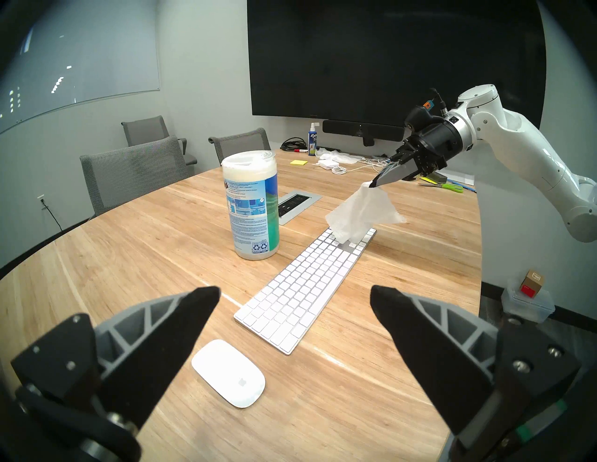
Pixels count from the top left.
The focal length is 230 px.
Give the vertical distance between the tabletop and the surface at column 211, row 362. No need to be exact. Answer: Its height is 16 mm.
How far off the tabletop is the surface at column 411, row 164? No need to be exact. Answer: It's 222 mm up.
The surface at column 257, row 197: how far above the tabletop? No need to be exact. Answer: Its height is 153 mm.
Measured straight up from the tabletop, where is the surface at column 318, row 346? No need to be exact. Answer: It's 0 mm up.
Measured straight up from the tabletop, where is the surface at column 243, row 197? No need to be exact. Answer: It's 155 mm up.
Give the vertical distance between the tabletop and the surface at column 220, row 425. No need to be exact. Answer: Its height is 0 mm.
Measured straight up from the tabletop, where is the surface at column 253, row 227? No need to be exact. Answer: Its height is 88 mm.
